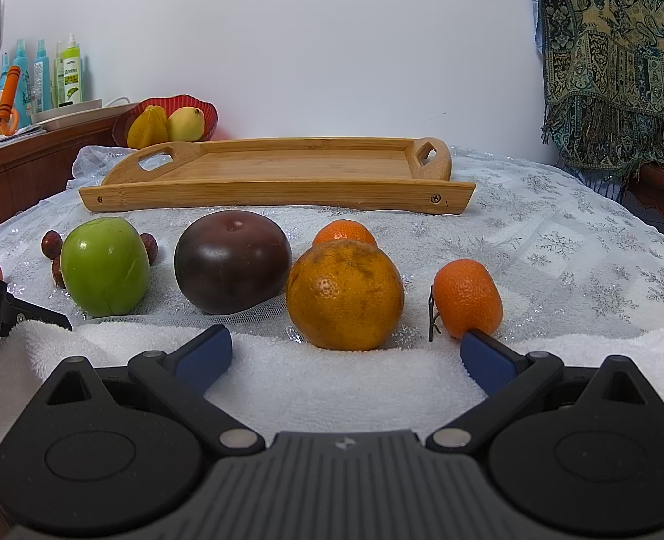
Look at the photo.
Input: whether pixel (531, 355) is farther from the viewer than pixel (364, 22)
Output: nope
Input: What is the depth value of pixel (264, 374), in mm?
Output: Seen from the camera, pixel (264, 374) lies at a depth of 134 mm.
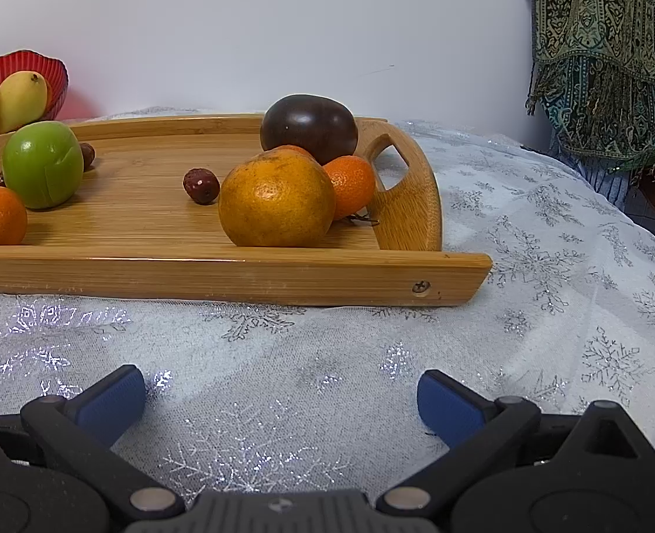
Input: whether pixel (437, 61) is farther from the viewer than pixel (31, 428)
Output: yep
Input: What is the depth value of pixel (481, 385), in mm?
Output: Seen from the camera, pixel (481, 385) lies at a depth of 161 mm.
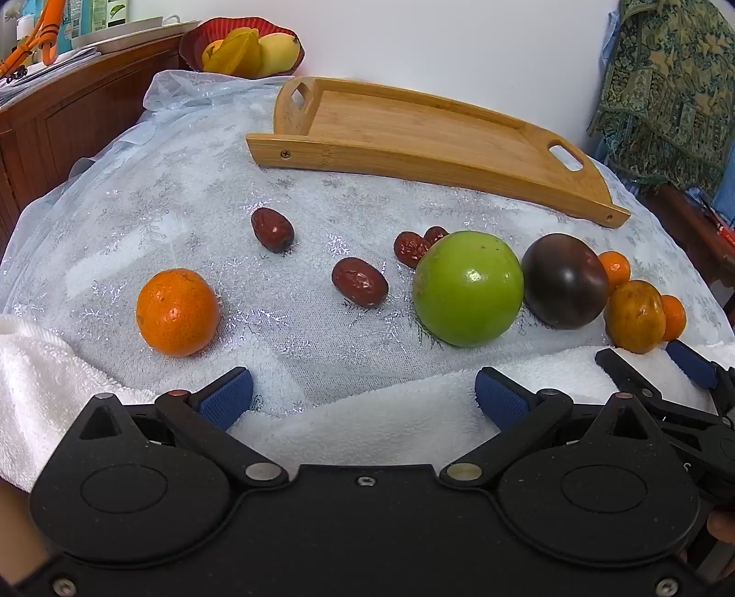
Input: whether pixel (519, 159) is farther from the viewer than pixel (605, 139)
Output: nope
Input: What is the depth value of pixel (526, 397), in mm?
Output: Seen from the camera, pixel (526, 397) lies at a depth of 96 mm.
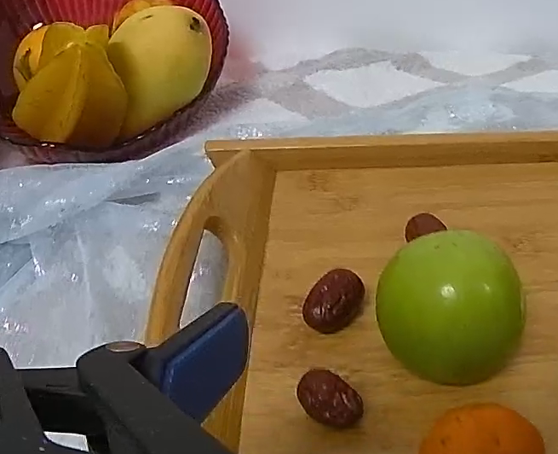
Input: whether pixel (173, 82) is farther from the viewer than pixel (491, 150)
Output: yep
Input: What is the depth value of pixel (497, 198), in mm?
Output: Seen from the camera, pixel (497, 198) lies at a depth of 342 mm.
